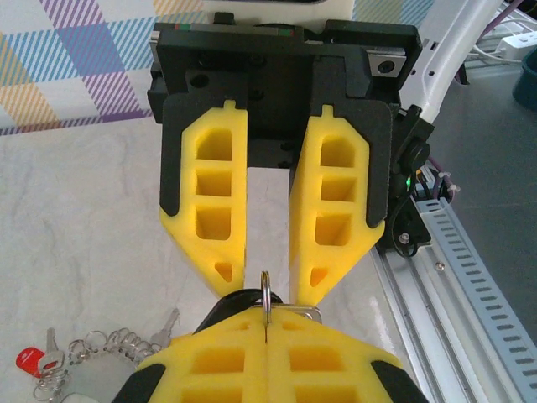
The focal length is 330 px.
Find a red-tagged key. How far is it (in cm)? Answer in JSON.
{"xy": [27, 360], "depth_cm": 36.2}
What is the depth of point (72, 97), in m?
0.66
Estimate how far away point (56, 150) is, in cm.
60.5
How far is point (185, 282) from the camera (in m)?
0.41
